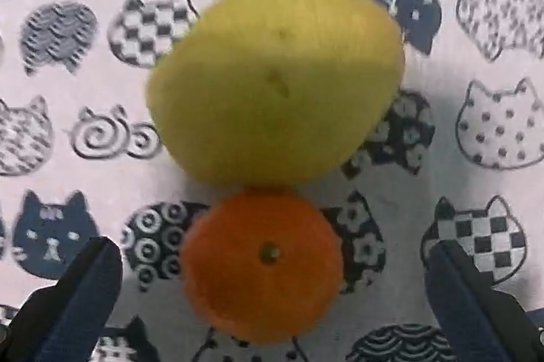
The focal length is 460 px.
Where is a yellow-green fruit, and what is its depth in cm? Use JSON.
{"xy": [280, 80], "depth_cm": 11.2}
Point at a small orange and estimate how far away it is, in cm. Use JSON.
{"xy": [260, 261], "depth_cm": 11.4}
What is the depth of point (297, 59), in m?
0.113
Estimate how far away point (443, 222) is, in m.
0.151
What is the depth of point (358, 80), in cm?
11.8
